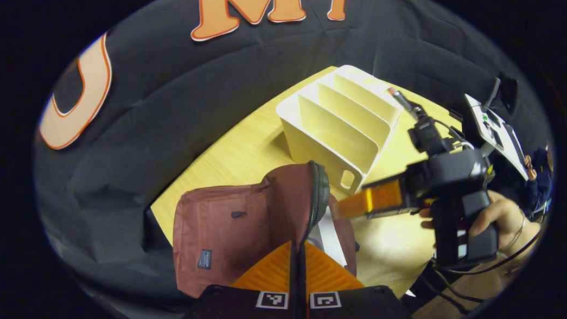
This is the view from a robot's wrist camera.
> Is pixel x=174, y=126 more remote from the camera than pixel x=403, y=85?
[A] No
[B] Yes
A
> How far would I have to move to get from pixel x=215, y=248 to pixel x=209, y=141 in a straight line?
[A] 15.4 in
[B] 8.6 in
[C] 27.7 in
A
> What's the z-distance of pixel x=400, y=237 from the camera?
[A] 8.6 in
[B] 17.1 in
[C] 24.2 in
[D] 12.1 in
D
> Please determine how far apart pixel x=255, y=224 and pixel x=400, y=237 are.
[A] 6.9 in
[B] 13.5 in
B
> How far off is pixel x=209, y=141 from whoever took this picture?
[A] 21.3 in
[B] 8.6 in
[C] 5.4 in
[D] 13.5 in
A
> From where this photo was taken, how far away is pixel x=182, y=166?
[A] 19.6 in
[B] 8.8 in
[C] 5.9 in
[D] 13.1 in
A
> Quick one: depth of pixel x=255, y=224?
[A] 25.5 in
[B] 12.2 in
B
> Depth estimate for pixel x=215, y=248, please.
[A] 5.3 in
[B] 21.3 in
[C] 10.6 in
C
